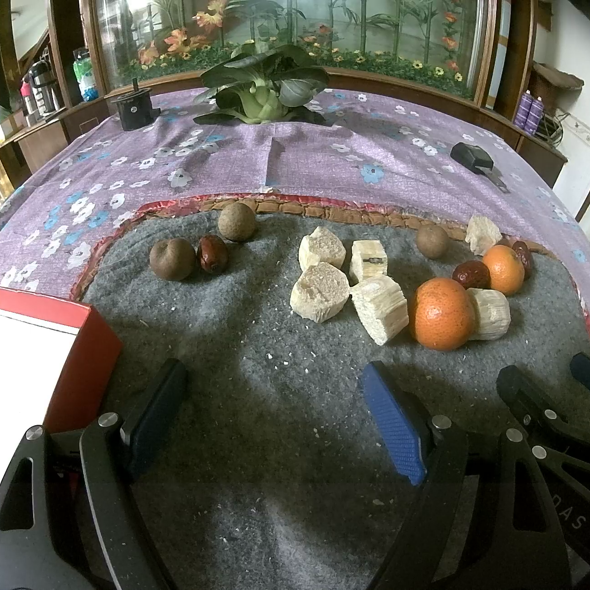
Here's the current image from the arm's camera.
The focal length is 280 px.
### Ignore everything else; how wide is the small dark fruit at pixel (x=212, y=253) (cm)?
1.6 cm

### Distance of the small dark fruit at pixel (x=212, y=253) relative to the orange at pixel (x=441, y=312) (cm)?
11.3 cm

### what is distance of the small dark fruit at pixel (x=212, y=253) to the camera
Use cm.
14.0 cm

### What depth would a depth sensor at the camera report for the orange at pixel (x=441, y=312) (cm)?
10.4 cm

